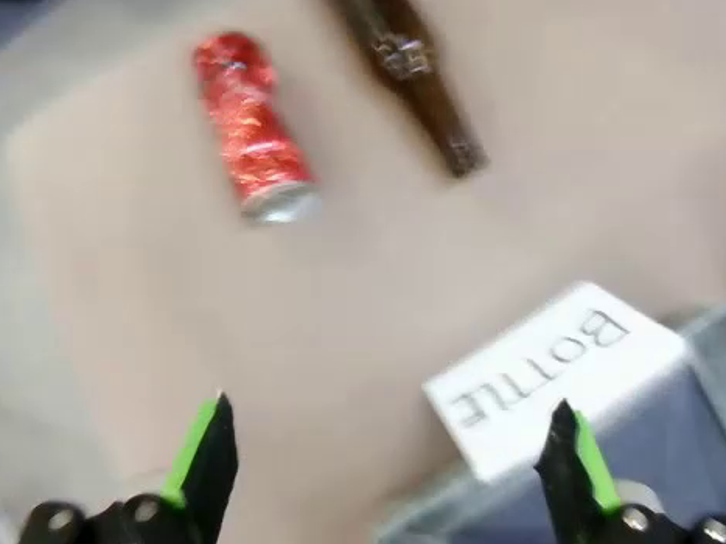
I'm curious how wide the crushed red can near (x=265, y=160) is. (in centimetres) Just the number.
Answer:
4.1
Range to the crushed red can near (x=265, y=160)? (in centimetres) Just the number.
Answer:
34.2
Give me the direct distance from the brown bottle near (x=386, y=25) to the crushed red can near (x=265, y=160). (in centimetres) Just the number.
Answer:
12.3
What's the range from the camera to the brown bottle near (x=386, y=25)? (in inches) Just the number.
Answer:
13.8
